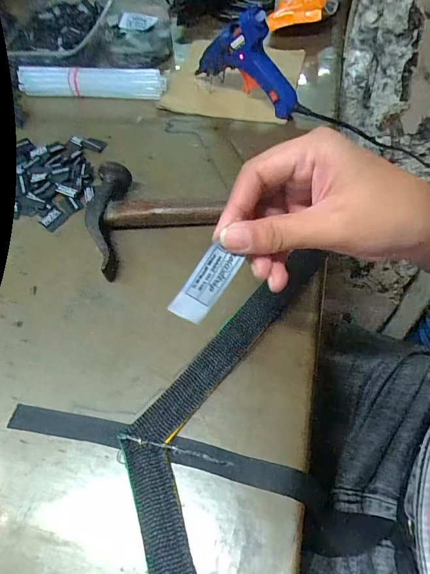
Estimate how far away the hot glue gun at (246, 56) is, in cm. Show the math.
Edge pixels: (203, 53), (297, 103)
Physical size ≈ 11.8 cm
Size in the image = √((297 − 203)² + (103 − 53)²) = 106 px
Focal length ≈ 370 px
Distance = focal length × physical size ÷ size in the image = 370 × 11.8 ÷ 106 = 41.2 cm
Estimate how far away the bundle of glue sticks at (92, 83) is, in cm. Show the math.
Edge pixels: (18, 82), (166, 84)
Physical size ≈ 18.8 cm
Size in the image = √((166 − 18)² + (84 − 82)²) = 148 px
Distance = focal length × physical size ÷ size in the image = 370 × 18.8 ÷ 148 = 47.0 cm
